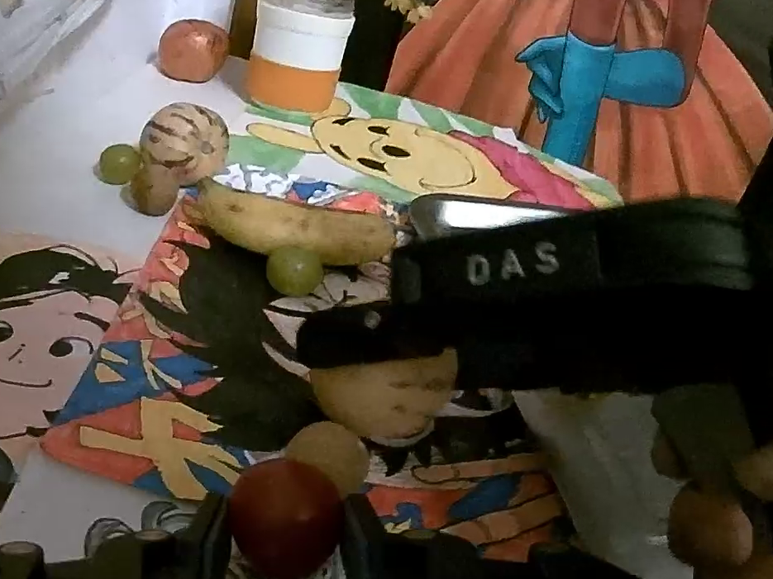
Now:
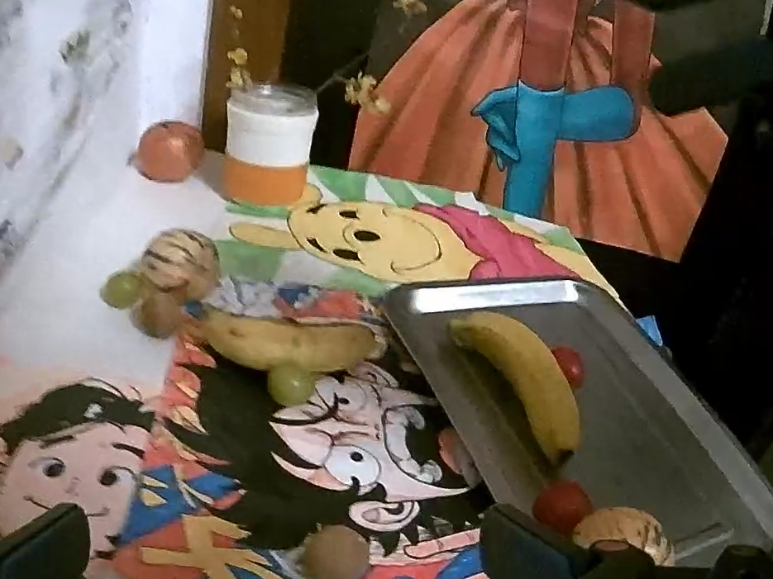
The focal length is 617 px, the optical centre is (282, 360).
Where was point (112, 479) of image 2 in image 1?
[64, 349]
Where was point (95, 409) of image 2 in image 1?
[62, 276]
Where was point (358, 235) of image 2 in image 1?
[386, 150]
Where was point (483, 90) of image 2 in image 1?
[529, 36]
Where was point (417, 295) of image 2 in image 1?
[448, 207]
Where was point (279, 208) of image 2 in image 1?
[303, 115]
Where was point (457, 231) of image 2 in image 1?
[494, 162]
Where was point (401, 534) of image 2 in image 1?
[409, 453]
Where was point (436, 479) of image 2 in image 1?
[457, 396]
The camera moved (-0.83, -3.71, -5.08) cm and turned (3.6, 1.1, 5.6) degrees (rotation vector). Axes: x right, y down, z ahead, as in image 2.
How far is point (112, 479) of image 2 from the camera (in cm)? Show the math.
Same point in image 1: (64, 349)
Lens distortion: too large to triangulate
Estimated depth ≈ 27.5 cm
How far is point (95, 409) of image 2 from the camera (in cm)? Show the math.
Same point in image 1: (62, 276)
Lens distortion: too large to triangulate
Estimated depth ≈ 31.2 cm
